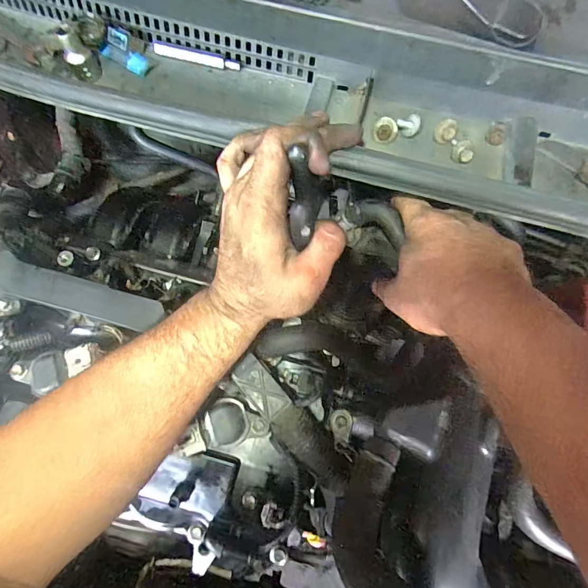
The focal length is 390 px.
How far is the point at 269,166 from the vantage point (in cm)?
22.2

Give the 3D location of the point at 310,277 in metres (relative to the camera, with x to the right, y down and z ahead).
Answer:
(0.010, -0.010, 0.228)

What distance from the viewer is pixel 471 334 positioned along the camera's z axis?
20.5 cm

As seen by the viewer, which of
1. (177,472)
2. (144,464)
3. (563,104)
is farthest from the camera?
(177,472)

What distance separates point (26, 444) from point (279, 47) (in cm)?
32.5

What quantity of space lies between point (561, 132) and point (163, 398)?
14.14 inches

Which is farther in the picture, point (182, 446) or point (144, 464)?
point (182, 446)

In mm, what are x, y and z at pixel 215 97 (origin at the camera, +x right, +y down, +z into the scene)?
(-64, -160, 318)

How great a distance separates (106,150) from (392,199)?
0.575 m

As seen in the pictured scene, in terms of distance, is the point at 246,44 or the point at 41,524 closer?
the point at 41,524

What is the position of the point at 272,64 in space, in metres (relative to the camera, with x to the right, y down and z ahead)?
(-0.018, -0.188, 0.319)

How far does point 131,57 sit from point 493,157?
304mm

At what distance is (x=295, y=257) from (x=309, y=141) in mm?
68

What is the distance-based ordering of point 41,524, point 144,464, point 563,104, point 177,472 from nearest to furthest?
1. point 41,524
2. point 144,464
3. point 563,104
4. point 177,472

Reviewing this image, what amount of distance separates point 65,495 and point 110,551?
29.5 centimetres

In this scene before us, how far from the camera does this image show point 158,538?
0.464 meters

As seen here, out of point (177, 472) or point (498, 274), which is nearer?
point (498, 274)

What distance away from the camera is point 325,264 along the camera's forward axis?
9.09 inches

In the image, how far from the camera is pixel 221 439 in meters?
0.328

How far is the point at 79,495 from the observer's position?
0.225m

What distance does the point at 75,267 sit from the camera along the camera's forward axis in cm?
38.5

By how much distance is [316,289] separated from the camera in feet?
0.774

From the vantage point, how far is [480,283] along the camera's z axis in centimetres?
21.6
